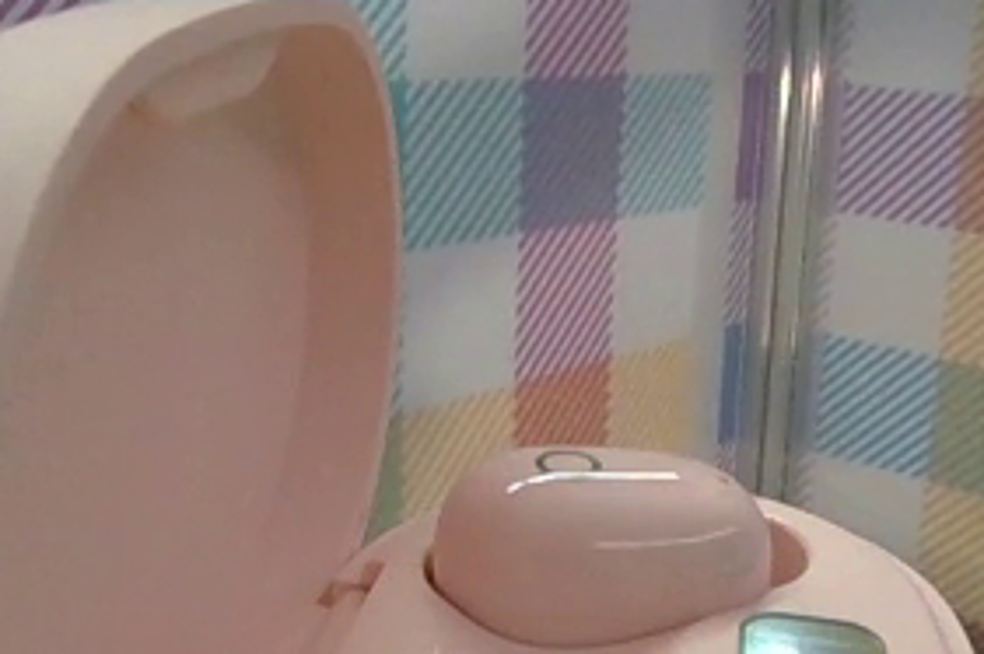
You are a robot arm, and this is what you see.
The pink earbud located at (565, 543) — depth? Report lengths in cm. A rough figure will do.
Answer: 8 centimetres
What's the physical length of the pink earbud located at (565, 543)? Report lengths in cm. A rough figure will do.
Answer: 2 centimetres
